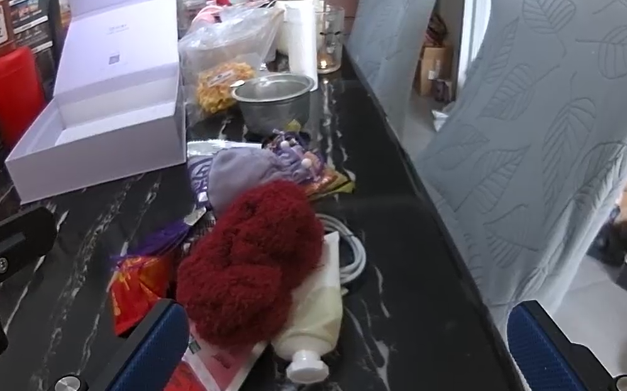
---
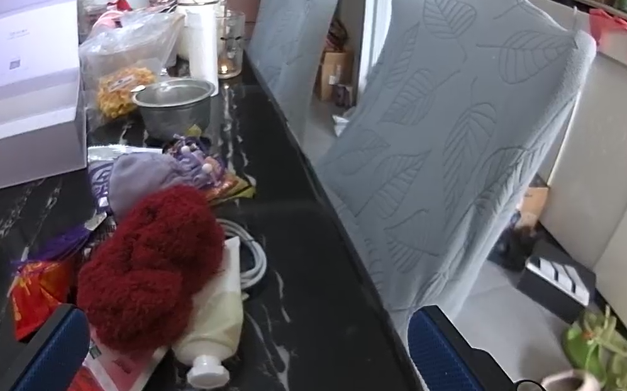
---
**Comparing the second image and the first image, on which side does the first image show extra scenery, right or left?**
left

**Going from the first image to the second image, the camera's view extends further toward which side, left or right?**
right

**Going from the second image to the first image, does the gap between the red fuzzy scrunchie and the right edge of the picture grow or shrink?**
shrink

